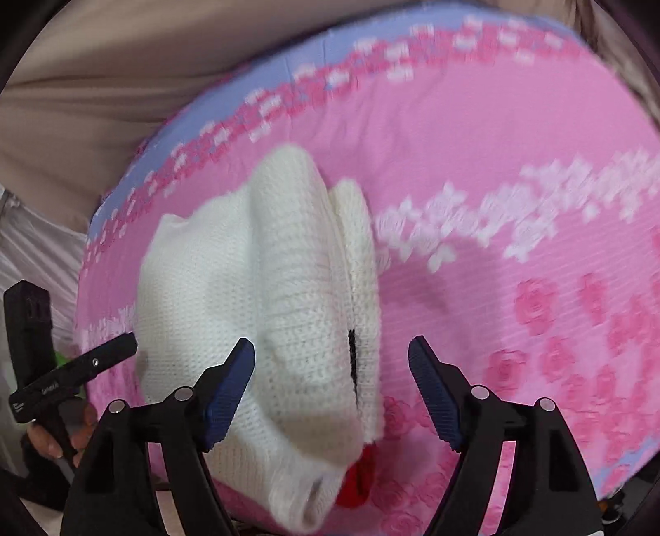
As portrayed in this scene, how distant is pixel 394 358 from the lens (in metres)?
0.163

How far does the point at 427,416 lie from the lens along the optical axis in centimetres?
14.3

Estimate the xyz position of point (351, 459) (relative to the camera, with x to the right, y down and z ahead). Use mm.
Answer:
(11, 101, 114)

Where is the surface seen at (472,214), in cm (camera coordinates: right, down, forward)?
(10.4, -4.7, 16.1)

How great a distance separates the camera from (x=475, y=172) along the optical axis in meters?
0.165

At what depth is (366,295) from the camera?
154 mm

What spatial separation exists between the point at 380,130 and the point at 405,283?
0.483ft

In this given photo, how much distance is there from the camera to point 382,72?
222 millimetres

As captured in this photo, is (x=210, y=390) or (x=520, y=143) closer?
(x=210, y=390)

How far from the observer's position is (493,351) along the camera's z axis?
0.137 meters

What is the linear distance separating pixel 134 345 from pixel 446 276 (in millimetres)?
236

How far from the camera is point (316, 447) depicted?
113 millimetres

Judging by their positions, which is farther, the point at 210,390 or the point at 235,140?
the point at 235,140

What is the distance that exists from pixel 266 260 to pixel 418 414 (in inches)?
5.45

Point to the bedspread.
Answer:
(516, 165)

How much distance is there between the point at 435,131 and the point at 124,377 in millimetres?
541

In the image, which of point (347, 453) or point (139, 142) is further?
point (139, 142)

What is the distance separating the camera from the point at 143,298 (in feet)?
0.588

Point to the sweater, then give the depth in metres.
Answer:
(289,289), 0.123 metres
